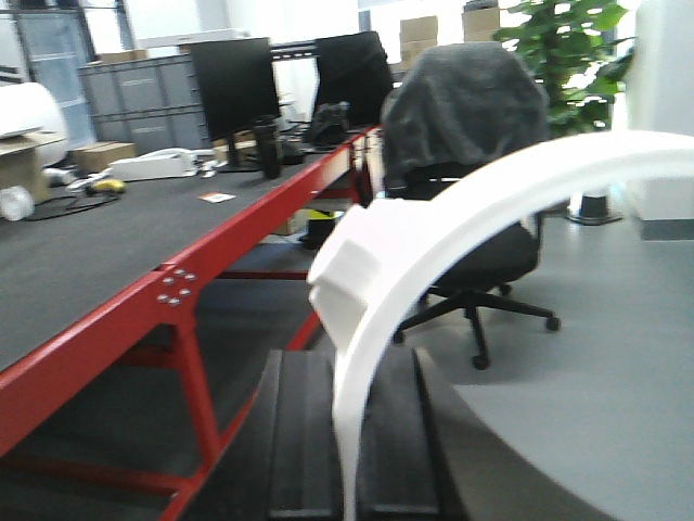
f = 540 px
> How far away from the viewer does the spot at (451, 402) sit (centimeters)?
~9.0 centimeters.
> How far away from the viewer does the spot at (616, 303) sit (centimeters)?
~226.7 centimeters.
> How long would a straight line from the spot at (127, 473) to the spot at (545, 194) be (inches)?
~67.2 inches.
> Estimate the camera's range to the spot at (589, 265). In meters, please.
~2.630 meters.
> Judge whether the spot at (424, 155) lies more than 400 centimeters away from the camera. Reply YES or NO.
NO.
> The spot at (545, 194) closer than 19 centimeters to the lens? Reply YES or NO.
YES.
